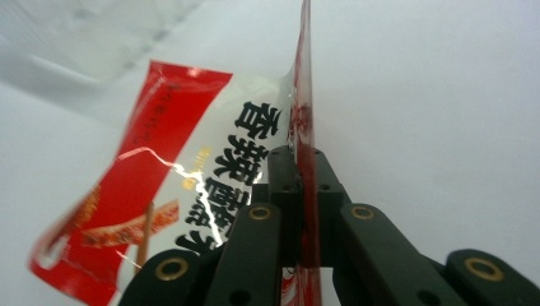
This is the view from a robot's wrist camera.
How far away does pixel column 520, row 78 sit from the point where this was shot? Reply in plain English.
Pixel column 520, row 78 sits 201 millimeters from the camera.

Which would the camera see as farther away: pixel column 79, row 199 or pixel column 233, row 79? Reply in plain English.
Comparing how far pixel column 79, row 199 and pixel column 233, row 79 are from the camera, the farther is pixel column 233, row 79.

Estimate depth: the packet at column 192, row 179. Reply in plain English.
Measured from the camera, the packet at column 192, row 179 is 162 millimeters away.

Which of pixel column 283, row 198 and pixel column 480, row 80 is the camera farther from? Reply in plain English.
In terms of distance to the camera, between pixel column 283, row 198 and pixel column 480, row 80 the larger belongs to pixel column 480, row 80.

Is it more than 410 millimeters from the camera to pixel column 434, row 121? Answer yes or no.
No.

